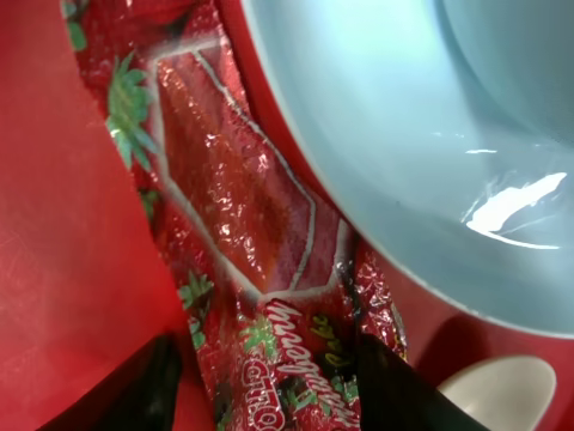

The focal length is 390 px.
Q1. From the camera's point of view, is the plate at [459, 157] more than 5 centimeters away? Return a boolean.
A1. True

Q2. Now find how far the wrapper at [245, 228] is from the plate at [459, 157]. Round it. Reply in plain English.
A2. In the real scene, the plate at [459, 157] and the wrapper at [245, 228] are separated by 6 centimeters, point to point.

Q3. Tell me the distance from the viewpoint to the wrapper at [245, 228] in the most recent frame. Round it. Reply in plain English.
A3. The image puts the wrapper at [245, 228] in the most recent frame at a depth of 9 centimeters.

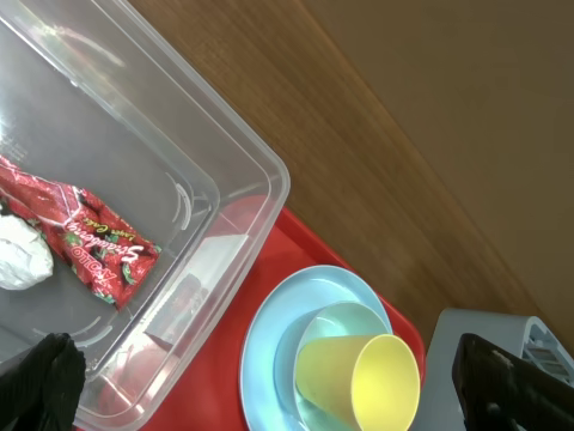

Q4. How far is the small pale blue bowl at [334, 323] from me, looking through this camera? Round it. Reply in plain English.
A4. The image puts the small pale blue bowl at [334, 323] at a depth of 37 centimeters.

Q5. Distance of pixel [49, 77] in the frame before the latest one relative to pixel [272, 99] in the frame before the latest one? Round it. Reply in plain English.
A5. The distance from pixel [272, 99] in the frame before the latest one to pixel [49, 77] in the frame before the latest one is 5 centimeters.

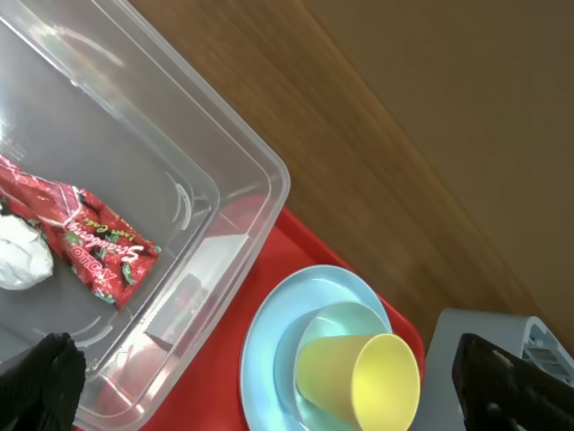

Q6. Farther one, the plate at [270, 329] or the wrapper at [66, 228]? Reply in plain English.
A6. Between the plate at [270, 329] and the wrapper at [66, 228], the greater distance from the camera belongs to the plate.

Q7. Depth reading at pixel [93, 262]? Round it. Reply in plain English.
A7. The camera sees pixel [93, 262] at a depth of 26 centimeters.

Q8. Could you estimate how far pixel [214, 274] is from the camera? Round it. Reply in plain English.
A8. Seen from the camera, pixel [214, 274] lies at a depth of 24 centimeters.

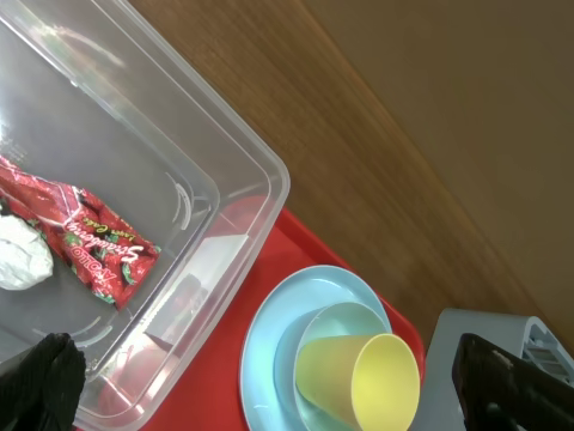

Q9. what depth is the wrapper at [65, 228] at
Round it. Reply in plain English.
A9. In camera coordinates, the wrapper at [65, 228] has a depth of 25 centimeters.

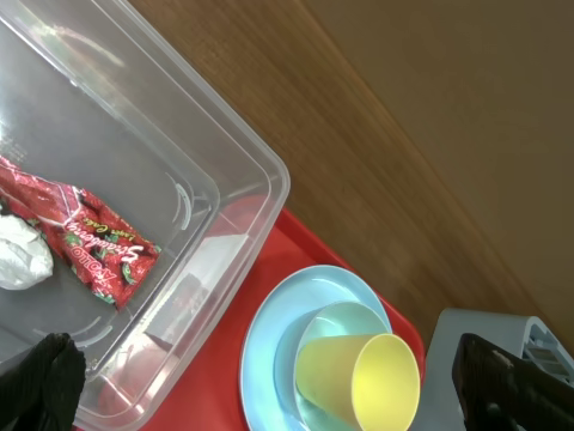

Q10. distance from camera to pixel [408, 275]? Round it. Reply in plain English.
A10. Pixel [408, 275] appears at a camera distance of 48 centimeters.

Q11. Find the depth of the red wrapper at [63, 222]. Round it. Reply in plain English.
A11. In this image, the depth of the red wrapper at [63, 222] is roughly 25 centimeters.

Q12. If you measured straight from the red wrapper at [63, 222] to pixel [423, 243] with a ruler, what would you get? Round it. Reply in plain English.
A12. Measured in 3D, the distance from the red wrapper at [63, 222] to pixel [423, 243] is 42 centimeters.

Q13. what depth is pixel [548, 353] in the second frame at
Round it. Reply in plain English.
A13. The camera is separated from pixel [548, 353] in the second frame by 47 centimeters.

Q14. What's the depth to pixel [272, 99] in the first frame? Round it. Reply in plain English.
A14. The depth of pixel [272, 99] in the first frame is 8 centimeters.

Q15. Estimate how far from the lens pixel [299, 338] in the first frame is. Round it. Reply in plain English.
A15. The estimated depth of pixel [299, 338] in the first frame from the camera is 10 centimeters.

